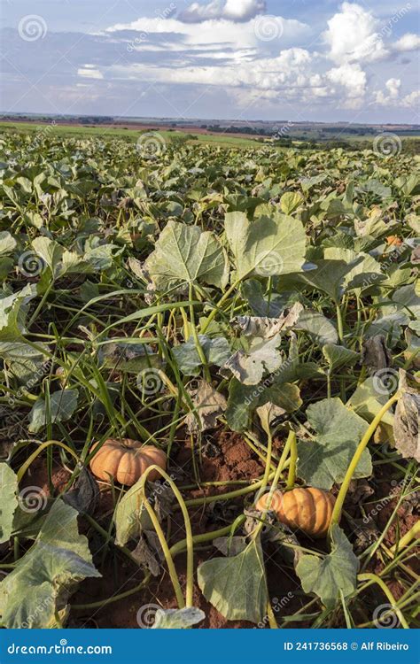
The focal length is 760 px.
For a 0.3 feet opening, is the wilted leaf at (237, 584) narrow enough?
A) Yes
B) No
B
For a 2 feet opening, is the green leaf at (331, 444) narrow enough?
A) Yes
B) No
A
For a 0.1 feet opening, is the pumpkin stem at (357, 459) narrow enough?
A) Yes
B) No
A
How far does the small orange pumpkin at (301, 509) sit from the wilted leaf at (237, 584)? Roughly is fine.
1 foot
